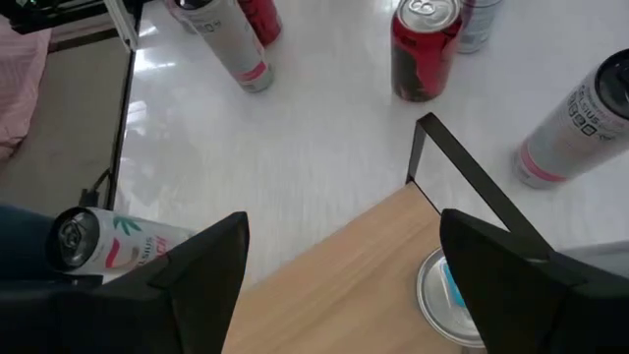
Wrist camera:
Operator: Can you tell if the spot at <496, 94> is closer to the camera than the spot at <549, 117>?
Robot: Nope.
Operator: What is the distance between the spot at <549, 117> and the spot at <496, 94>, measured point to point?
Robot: ~12.0 centimeters.
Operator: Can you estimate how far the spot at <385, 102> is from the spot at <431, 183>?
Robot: ~11.9 centimeters.
